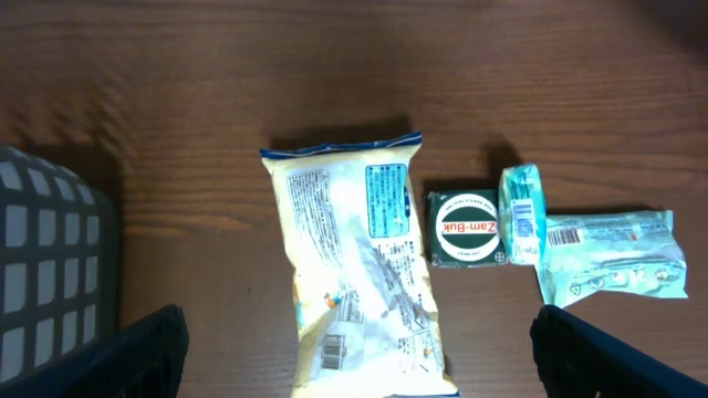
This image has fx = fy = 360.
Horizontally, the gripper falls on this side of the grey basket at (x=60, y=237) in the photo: right
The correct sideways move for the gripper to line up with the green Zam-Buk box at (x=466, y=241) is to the right.
